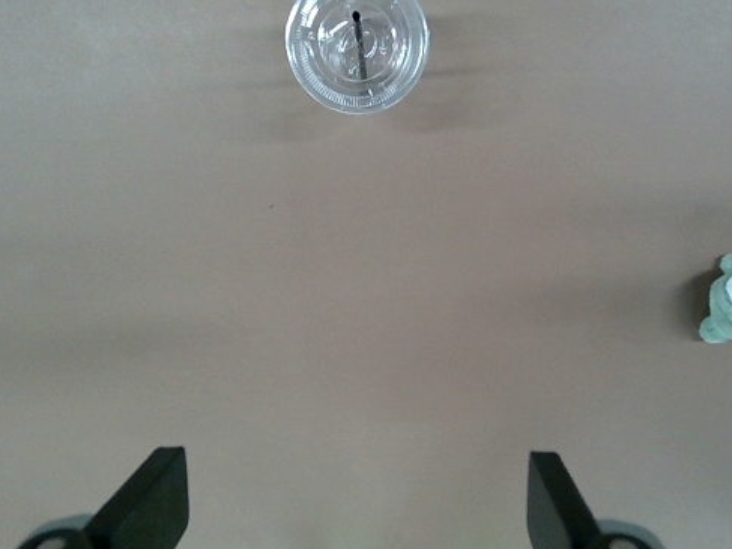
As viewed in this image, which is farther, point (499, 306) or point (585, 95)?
point (499, 306)

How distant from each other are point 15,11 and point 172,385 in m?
0.394

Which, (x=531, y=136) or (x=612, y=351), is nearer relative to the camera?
(x=531, y=136)

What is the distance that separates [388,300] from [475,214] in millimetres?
125

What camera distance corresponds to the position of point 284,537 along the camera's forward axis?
0.701m

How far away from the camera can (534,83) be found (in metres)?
0.530

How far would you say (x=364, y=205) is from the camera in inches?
22.67

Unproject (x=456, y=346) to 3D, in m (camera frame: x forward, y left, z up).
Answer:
(0.615, -0.096, -0.076)

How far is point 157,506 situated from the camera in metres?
0.137

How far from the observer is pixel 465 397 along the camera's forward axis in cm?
63.2

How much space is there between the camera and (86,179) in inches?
23.06

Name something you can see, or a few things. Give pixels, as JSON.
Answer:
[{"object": "clear cup", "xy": [358, 39]}]

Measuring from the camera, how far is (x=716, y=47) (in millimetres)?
509

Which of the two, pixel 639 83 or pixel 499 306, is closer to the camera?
pixel 639 83

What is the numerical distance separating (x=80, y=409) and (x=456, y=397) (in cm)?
41.5

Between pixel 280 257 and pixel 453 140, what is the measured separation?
20.9 centimetres

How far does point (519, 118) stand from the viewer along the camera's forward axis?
0.541 m

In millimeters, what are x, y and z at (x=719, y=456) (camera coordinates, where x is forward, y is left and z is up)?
(636, -399, -206)
